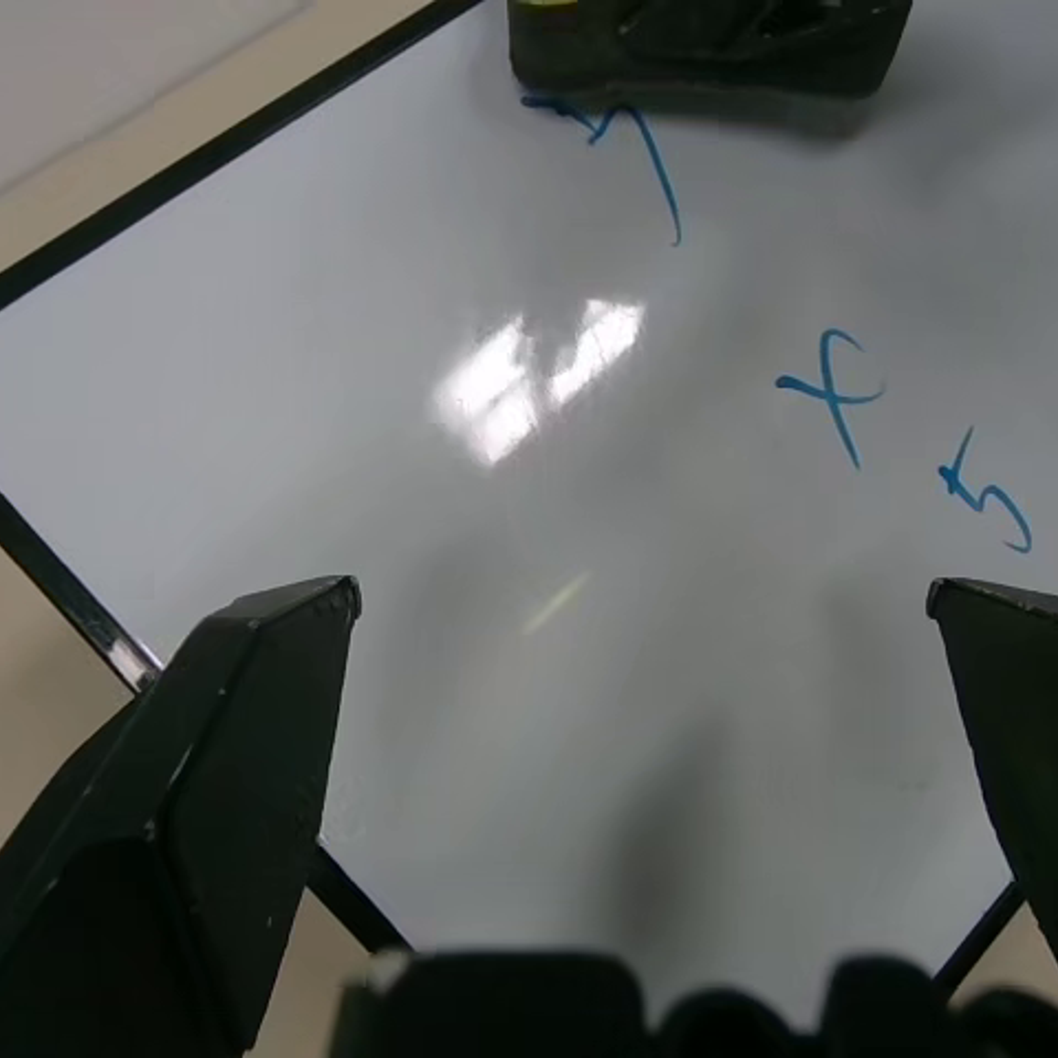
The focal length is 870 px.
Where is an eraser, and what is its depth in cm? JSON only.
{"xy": [713, 34], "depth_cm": 15.2}
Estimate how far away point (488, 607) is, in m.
0.152
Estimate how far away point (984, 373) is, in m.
0.181
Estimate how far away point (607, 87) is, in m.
0.166
